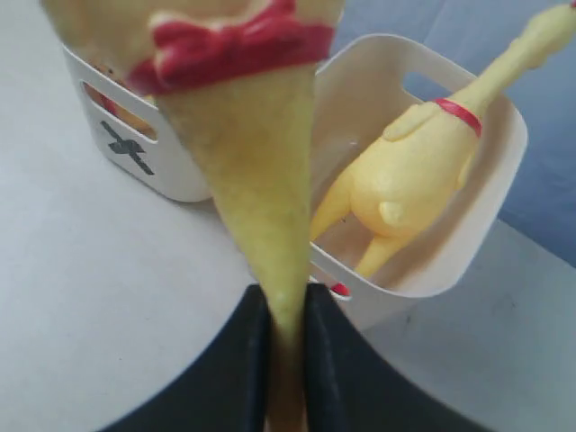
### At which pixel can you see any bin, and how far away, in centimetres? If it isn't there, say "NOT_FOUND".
column 495, row 171, 38.2 centimetres

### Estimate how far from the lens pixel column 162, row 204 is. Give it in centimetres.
44.7

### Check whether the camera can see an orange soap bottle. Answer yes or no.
No

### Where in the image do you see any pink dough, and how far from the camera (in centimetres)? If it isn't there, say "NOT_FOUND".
NOT_FOUND

